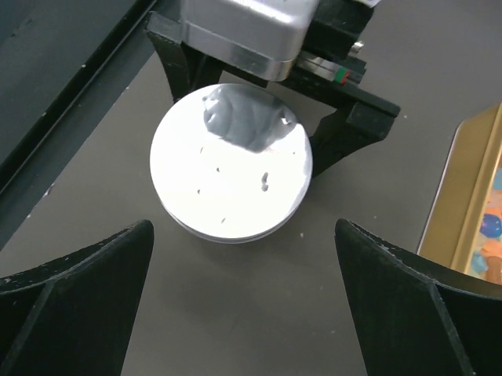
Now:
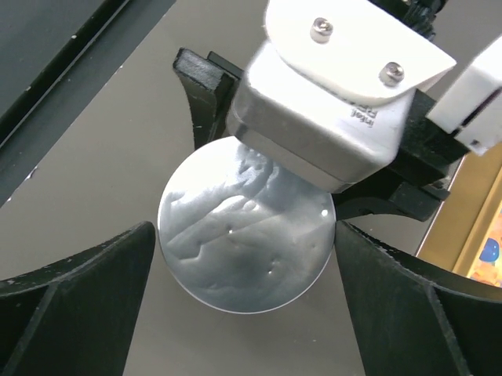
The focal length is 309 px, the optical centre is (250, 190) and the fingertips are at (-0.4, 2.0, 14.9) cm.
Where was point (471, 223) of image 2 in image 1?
[470, 193]
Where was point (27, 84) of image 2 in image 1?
[42, 110]
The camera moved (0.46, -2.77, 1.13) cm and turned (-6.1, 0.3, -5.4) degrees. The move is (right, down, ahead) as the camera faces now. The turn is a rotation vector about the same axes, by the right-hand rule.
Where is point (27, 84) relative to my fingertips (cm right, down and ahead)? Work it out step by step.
Match in image 1: (42, 110)
Lens distortion: small
With the camera's turn undone = (42, 110) rotated by (6.1, -0.3, 5.4) degrees = (42, 53)
Shift in y = 53 - 84 = -31 px
Pixels from centre = 53 - 190 = -137 px
Depth = (focal length * move down - pixels from centre * move ahead) / shift = (309 * (-2.77) - (-137) * 1.13) / (-31) = (-855.93 - (-154.81)) / (-31) = -701.12 / (-31) = 22.6 cm
Right of the camera: about -16.7 cm
Down from the camera: about -7.9 cm
Offset = (right, down, depth) - fingertips = (-16.7, -7.9, 22.6) - (-0.4, 2.0, 14.9) = (-16.3, -9.9, 7.7) cm
Is that point where the fingertips would close? no
